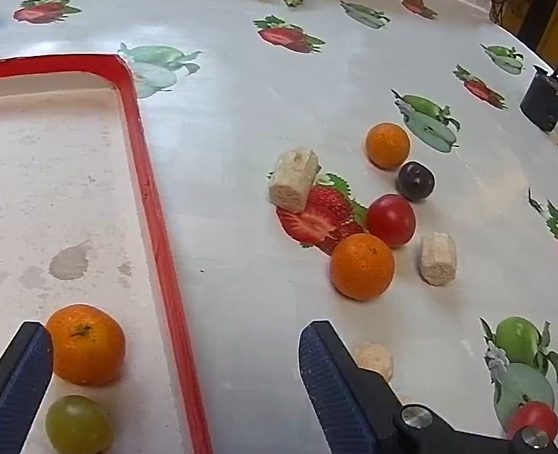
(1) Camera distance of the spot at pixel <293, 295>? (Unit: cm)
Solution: 23.5
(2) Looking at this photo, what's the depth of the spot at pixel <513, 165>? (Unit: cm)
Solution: 40.6
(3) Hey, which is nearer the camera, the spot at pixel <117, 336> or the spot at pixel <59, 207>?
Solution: spot at pixel <117, 336>
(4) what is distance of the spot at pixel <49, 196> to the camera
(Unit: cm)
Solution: 22.9
